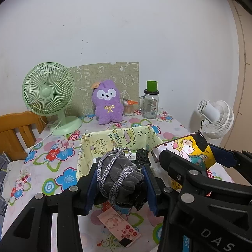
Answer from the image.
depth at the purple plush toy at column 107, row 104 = 53.3 cm
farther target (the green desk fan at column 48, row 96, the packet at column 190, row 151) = the green desk fan
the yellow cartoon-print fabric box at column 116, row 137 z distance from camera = 32.8 cm
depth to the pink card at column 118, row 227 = 17.1 cm
